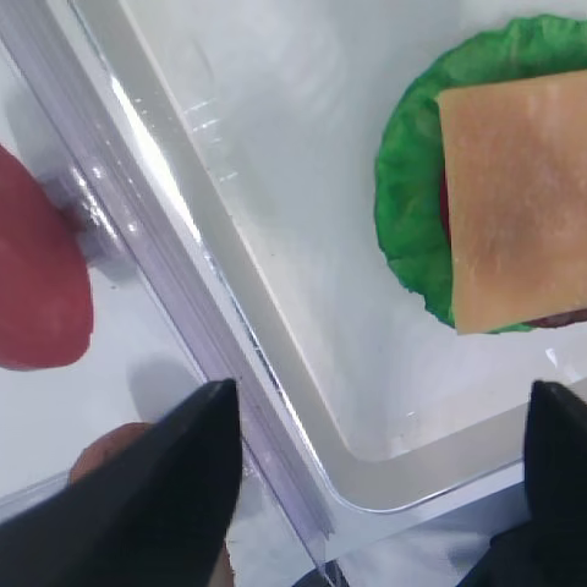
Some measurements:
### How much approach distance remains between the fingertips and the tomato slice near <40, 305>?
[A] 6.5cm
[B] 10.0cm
A

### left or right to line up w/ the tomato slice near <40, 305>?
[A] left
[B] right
A

